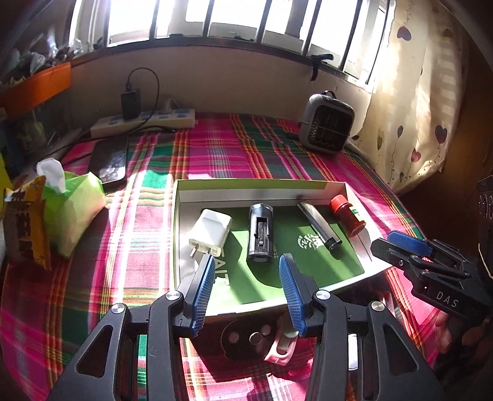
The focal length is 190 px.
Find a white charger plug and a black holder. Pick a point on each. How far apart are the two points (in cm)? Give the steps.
White charger plug: at (211, 228), depth ≈ 18.0 cm
Black holder: at (260, 233), depth ≈ 18.6 cm
Difference across the image ≈ 4.8 cm
Depth difference = 18.6 - 18.0 = 0.6 cm
Distance = √(difference across the image² + depth difference²) = √(4.8² + 0.6²) = 4.8 cm
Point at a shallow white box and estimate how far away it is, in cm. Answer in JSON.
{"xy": [185, 197], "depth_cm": 21.8}
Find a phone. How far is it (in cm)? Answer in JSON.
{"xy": [109, 160], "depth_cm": 24.5}
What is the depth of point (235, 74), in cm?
40.2
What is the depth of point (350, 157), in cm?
44.2
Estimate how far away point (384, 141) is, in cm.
46.9
